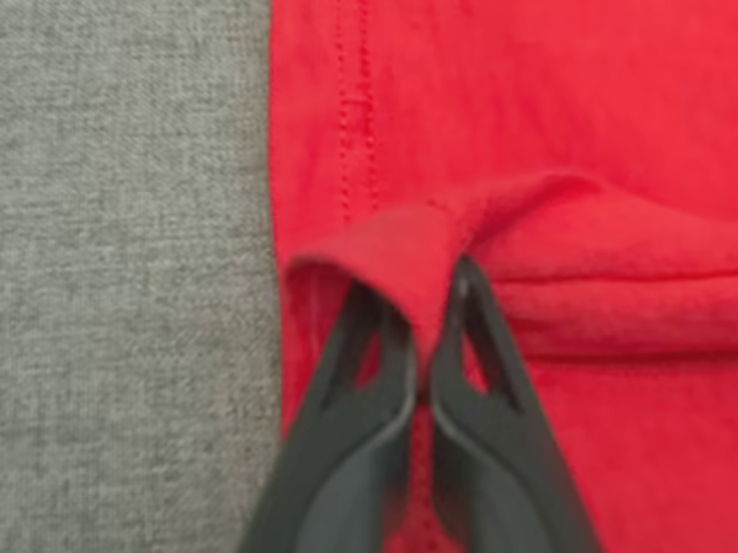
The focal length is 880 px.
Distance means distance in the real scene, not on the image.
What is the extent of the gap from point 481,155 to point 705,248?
36 millimetres

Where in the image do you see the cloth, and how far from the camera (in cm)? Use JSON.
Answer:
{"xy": [680, 88], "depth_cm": 14.4}

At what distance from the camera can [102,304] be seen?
0.12m

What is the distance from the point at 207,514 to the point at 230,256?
0.04 meters

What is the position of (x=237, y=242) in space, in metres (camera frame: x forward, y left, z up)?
(0.123, 0.019, 0.005)

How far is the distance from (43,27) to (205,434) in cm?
7.2

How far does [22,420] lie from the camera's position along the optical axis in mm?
110

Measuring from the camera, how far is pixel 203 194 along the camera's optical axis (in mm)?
126

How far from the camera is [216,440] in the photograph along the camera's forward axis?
0.365 feet

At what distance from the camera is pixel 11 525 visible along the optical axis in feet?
0.34

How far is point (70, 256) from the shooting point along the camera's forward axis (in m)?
0.12

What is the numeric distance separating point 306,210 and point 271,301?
14 mm

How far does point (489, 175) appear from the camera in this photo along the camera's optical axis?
131mm

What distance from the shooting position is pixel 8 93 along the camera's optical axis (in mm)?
131

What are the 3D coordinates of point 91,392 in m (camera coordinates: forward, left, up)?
(0.112, 0.035, -0.015)
